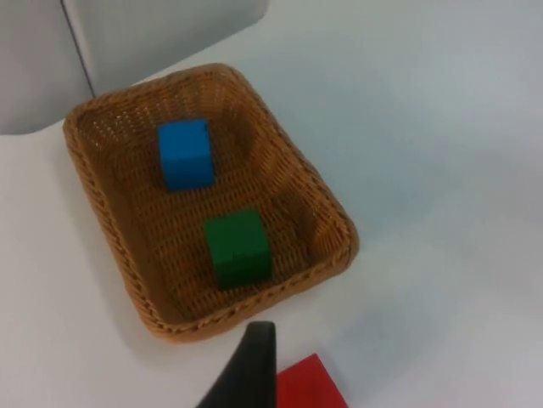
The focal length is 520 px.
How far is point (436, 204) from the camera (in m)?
0.56
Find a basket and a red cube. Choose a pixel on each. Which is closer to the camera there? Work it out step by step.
Basket: at (335, 212), depth ≈ 46.5 cm
Red cube: at (310, 387), depth ≈ 39.5 cm
Depths: 39.5 < 46.5
Closer: red cube
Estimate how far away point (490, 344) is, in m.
0.47
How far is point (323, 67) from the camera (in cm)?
68.1
